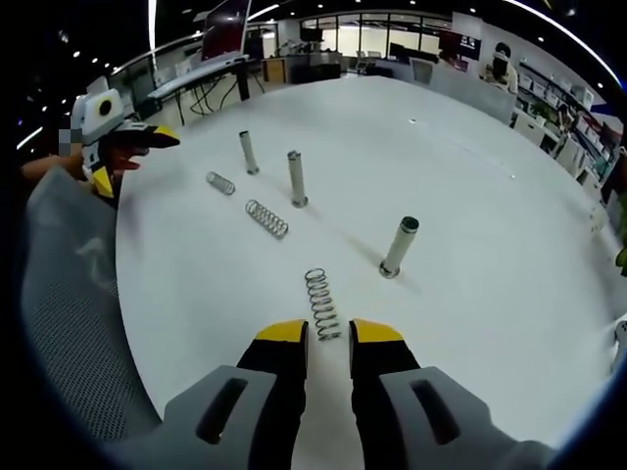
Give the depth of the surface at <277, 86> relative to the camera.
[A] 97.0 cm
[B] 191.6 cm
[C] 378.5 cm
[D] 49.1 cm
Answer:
C
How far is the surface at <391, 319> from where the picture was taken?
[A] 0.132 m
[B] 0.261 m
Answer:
A
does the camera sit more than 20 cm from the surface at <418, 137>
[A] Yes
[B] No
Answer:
A
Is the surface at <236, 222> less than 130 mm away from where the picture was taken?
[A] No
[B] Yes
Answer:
A
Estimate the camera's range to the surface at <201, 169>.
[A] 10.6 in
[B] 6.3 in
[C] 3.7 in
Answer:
A
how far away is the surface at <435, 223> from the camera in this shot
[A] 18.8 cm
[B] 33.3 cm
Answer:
A
